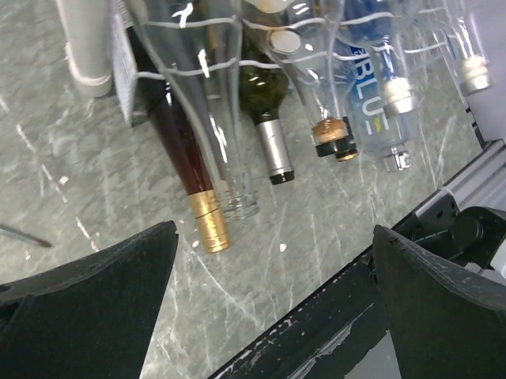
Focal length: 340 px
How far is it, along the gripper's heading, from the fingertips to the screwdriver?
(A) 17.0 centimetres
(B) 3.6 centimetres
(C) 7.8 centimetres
C

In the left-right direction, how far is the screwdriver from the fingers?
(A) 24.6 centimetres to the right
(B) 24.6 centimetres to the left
B

